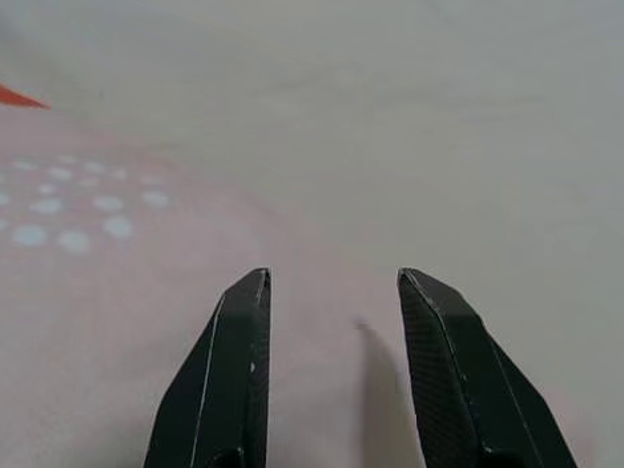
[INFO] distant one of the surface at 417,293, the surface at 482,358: The surface at 417,293
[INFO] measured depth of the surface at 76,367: 10 cm
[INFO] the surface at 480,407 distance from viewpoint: 7 cm
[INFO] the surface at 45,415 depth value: 10 cm
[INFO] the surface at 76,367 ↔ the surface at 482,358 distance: 7 cm
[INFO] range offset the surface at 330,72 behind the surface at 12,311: 23 cm
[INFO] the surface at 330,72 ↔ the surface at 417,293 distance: 26 cm
